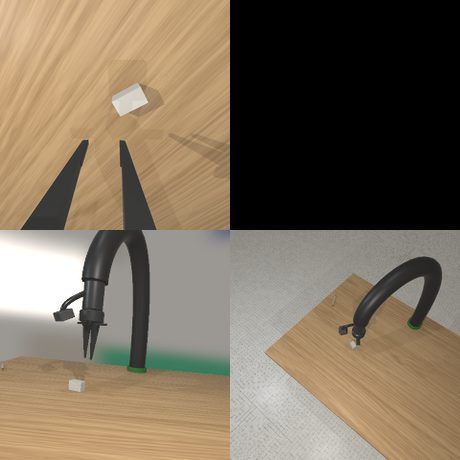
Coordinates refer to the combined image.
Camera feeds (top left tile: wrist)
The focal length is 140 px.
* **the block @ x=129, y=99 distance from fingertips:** 73 millimeters
